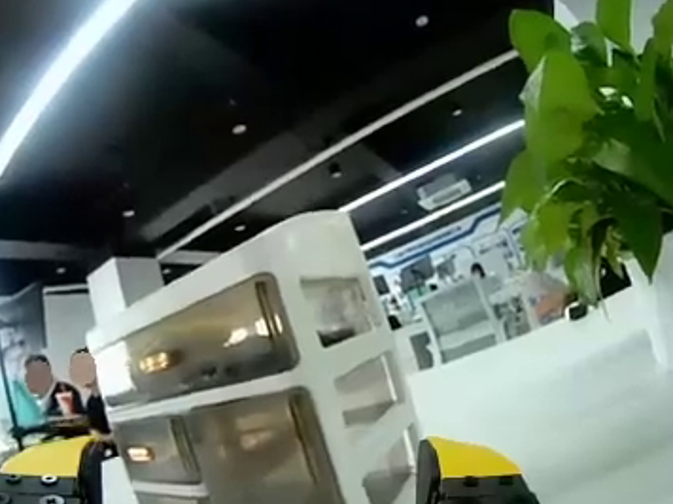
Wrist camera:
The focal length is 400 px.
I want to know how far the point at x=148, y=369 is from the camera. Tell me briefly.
The depth of the point at x=148, y=369 is 0.27 m.

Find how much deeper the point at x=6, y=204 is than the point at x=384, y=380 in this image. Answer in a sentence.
The difference in camera distance, the point at x=6, y=204 minus the point at x=384, y=380, is 2.19 m.

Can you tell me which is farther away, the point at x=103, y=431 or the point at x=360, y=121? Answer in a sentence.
Of the point at x=103, y=431 and the point at x=360, y=121, the camera is farther from the point at x=360, y=121.

